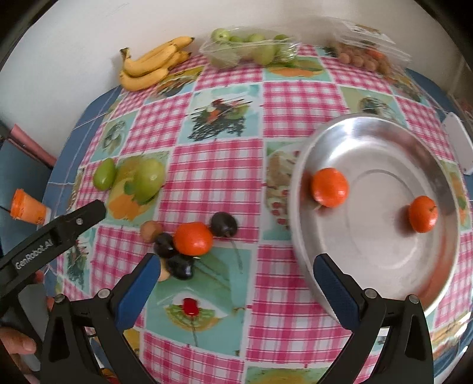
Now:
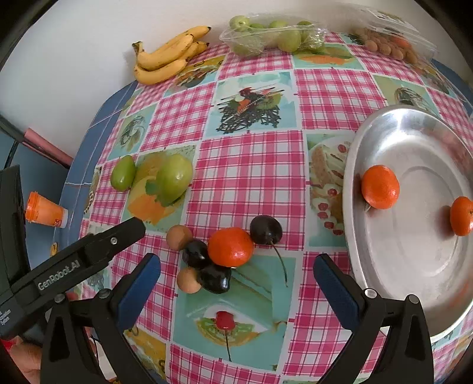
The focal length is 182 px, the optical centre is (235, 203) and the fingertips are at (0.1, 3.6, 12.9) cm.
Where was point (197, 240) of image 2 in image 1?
[166, 234]
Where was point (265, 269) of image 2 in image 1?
[223, 259]
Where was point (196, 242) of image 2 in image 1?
[165, 235]
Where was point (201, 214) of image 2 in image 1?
[170, 211]
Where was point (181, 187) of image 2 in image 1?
[154, 187]
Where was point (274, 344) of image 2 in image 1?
[234, 329]
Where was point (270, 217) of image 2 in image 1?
[228, 214]
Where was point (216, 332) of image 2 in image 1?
[183, 318]
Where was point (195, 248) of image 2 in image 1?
[164, 240]
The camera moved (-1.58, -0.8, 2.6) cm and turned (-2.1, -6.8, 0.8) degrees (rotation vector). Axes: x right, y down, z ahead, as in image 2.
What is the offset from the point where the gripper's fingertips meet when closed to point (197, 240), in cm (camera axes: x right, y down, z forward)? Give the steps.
Match in image 1: (166, 234)
Lens distortion: too large to triangulate
Depth by eye ≈ 16.2 cm
Right of the camera ≈ -3.5 cm
Down from the camera ≈ 3.4 cm
From the fingertips = (right, down, depth) - fingertips = (-3.5, 3.4, 16.2) - (0.1, 3.6, 12.9) = (-3.6, -0.2, 3.3) cm
Would the fingertips close on that exact spot? no
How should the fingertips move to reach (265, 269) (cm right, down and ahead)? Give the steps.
Match in image 1: (223, 259)
Lens distortion: too large to triangulate
Depth by eye ≈ 15.1 cm
Right of the camera ≈ 2.6 cm
Down from the camera ≈ 5.9 cm
From the fingertips = (right, down, depth) - fingertips = (2.6, 5.9, 15.1) - (0.1, 3.6, 12.9) = (2.5, 2.3, 2.2) cm
Would the fingertips close on that exact spot? no
